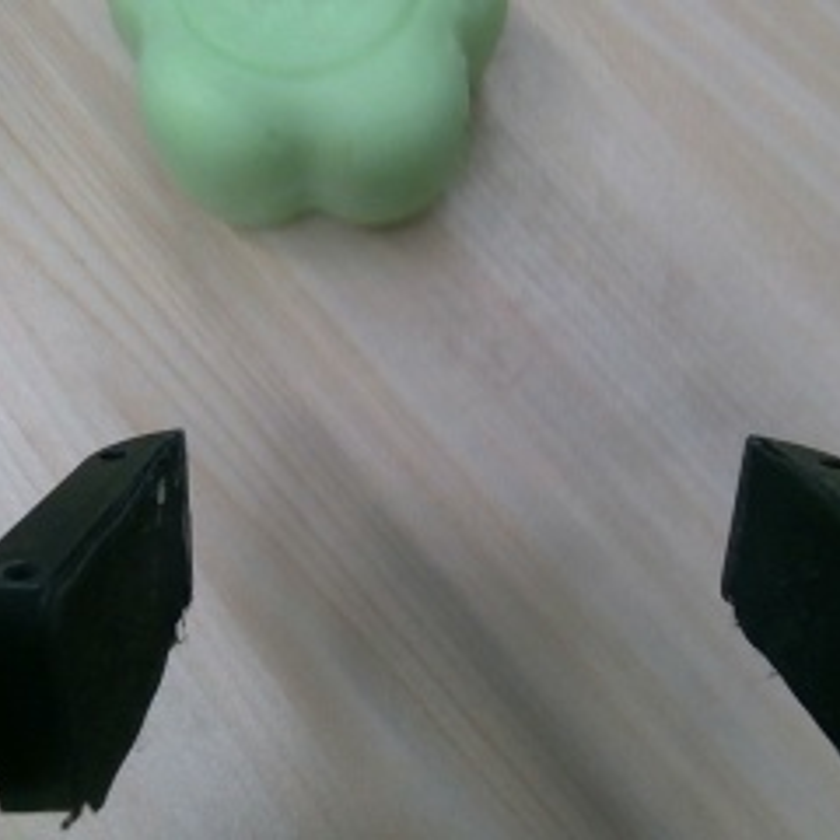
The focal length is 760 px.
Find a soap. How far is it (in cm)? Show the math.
Pixel: (309, 96)
Edge pixels: (145, 113), (470, 113)
Size in the image = 470 − 145 = 325 px
Physical size ≈ 5.0 cm
Depth = focal length × physical size ÷ size in the image = 760 × 5.0 ÷ 325 = 11.7 cm
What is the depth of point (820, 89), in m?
0.141
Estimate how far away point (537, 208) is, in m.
0.140
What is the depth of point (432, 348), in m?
0.136
